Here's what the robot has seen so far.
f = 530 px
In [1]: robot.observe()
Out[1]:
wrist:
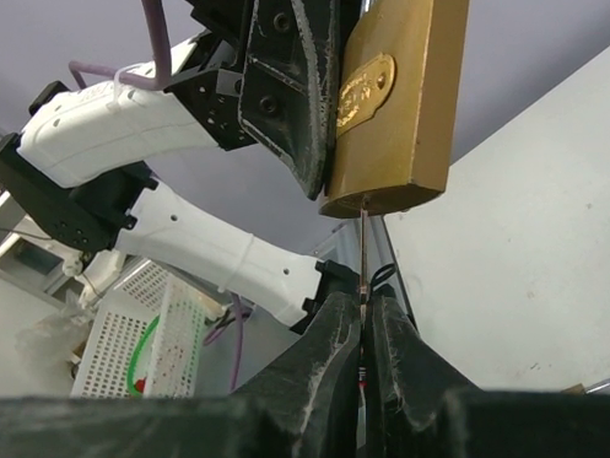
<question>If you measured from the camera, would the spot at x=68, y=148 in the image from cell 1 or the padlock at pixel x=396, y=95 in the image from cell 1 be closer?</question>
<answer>padlock at pixel x=396, y=95 in the image from cell 1</answer>
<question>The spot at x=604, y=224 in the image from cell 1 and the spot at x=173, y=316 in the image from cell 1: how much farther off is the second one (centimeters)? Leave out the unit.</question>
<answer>42.0</answer>
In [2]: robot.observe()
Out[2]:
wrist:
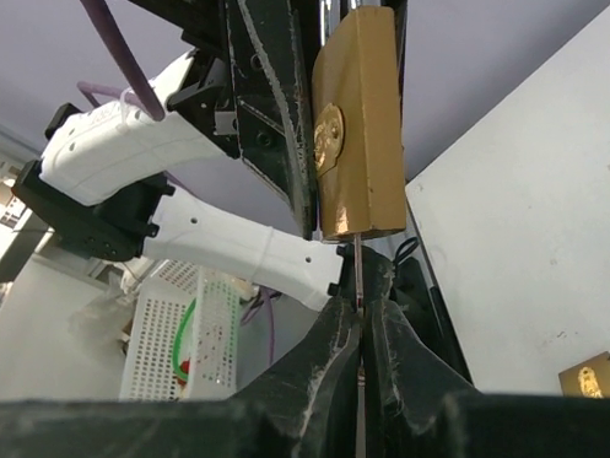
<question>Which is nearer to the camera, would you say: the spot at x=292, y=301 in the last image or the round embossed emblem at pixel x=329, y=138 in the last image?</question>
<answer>round embossed emblem at pixel x=329, y=138 in the last image</answer>
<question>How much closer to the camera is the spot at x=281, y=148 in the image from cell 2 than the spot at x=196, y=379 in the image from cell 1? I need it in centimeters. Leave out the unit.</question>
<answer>69.2</answer>
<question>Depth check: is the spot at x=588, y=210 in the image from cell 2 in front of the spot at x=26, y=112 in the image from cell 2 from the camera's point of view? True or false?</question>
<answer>true</answer>
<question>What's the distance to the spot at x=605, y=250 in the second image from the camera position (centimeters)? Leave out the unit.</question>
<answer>49.7</answer>
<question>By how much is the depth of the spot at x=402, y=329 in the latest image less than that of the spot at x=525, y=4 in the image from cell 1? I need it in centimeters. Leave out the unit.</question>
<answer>57.3</answer>
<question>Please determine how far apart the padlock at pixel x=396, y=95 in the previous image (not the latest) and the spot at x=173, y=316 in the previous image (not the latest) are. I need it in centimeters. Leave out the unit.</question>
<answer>88.2</answer>
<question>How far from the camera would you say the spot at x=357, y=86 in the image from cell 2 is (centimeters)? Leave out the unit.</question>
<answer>12.1</answer>
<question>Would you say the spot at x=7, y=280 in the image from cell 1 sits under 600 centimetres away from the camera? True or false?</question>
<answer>true</answer>
